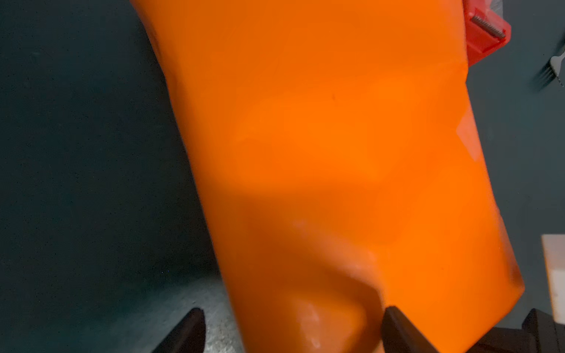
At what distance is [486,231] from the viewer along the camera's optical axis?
0.348 feet

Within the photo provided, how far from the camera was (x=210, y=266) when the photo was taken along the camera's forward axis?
14.5 centimetres

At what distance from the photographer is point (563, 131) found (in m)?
0.300

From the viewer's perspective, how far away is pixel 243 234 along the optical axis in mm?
73

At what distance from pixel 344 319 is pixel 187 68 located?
85 mm

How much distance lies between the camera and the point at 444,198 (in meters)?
0.097

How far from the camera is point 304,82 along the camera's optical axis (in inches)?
3.05

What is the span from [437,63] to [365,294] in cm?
8.5

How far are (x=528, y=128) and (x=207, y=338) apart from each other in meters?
0.374

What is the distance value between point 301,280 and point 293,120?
45 mm

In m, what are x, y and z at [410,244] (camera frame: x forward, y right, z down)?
(0.089, 0.047, 0.024)

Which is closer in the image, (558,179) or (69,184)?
(69,184)

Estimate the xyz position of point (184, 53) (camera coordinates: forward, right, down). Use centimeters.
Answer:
(7.1, -2.7, -3.2)

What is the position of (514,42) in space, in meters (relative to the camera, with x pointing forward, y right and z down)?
(0.278, 0.265, -0.143)

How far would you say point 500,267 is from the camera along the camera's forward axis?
0.107 metres

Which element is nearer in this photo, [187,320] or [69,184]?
[187,320]

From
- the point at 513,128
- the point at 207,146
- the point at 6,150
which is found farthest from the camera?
the point at 513,128

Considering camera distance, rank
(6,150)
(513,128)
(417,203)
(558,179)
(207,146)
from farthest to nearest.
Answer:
(558,179), (513,128), (6,150), (417,203), (207,146)

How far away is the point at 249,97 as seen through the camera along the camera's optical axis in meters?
0.071

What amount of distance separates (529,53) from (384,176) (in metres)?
0.356

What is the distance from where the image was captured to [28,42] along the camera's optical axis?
12.6 cm

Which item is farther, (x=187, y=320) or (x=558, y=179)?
(x=558, y=179)

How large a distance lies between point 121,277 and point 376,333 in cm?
12.4
